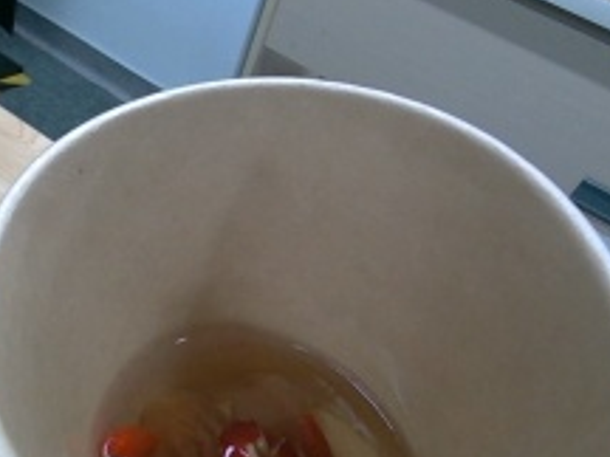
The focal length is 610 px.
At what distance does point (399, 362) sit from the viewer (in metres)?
0.124

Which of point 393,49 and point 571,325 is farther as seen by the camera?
point 393,49

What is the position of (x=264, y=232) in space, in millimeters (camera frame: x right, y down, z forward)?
(-9, 1, 123)

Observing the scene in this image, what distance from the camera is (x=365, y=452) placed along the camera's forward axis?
0.422ft

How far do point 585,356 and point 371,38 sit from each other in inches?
55.89

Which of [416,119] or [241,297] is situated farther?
[241,297]

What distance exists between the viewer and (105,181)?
0.091 meters

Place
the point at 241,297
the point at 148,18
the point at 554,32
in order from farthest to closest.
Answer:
the point at 148,18, the point at 554,32, the point at 241,297

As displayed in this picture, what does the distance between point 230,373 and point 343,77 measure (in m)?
1.415

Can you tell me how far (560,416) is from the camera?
0.083 metres

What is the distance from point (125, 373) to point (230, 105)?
5.9cm

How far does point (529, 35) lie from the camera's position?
1.285 metres

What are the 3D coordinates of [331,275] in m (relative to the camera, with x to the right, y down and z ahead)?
(0.005, 0.009, 0.127)

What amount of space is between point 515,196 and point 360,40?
141.3 centimetres

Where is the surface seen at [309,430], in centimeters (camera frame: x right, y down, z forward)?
(0.0, 4.3, 13.1)

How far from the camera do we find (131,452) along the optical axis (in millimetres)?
115

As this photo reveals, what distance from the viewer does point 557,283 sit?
0.285 feet

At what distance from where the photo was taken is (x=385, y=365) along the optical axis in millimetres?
129

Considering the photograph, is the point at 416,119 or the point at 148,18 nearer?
the point at 416,119

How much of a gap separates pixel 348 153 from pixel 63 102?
166.7 centimetres

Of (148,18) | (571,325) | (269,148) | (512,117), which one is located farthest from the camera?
(148,18)

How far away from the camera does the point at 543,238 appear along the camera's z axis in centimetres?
8.9

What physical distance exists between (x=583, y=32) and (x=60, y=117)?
1.195 metres
